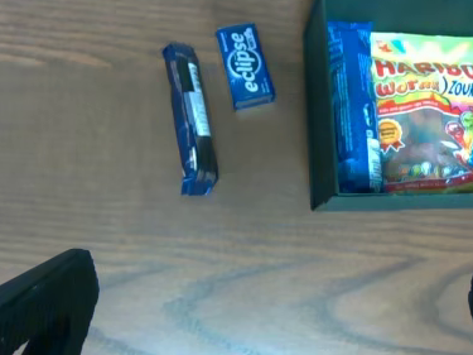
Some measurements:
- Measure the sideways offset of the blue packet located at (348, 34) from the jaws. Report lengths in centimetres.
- 6.3cm right
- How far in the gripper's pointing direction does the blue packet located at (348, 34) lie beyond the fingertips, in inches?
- 12.2in
